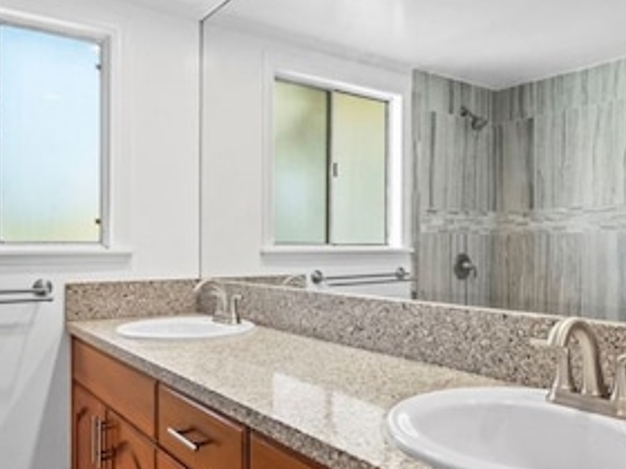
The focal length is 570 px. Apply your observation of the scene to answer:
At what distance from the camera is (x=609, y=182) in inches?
42.0

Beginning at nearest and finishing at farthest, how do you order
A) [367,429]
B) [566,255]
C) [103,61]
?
[367,429] < [566,255] < [103,61]

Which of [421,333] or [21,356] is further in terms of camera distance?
[21,356]

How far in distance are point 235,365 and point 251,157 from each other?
1.04 metres

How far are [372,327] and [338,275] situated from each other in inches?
10.8

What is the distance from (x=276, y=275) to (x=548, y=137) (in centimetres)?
119

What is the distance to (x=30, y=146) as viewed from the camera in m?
2.21

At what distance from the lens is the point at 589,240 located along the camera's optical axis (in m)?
1.09

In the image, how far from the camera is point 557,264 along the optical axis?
1.15 metres

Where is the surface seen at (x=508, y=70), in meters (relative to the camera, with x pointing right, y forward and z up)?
(0.43, 1.28, 0.36)

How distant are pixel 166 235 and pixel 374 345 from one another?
3.73ft

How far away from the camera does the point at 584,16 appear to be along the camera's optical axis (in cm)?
114

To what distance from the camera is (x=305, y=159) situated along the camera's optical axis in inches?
81.3

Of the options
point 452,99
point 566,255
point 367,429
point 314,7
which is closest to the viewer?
point 367,429

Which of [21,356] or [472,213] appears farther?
[21,356]

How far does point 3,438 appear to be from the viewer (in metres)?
2.03

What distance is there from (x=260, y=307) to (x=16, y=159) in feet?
3.55

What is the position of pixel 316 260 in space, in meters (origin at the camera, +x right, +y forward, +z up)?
(0.01, 1.98, -0.09)

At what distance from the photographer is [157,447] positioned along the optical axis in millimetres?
1423

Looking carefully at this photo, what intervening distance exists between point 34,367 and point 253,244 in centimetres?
92

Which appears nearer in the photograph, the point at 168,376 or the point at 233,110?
the point at 168,376

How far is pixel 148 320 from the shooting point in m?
2.21

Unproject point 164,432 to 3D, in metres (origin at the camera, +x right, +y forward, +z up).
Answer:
(-0.36, 1.38, -0.48)
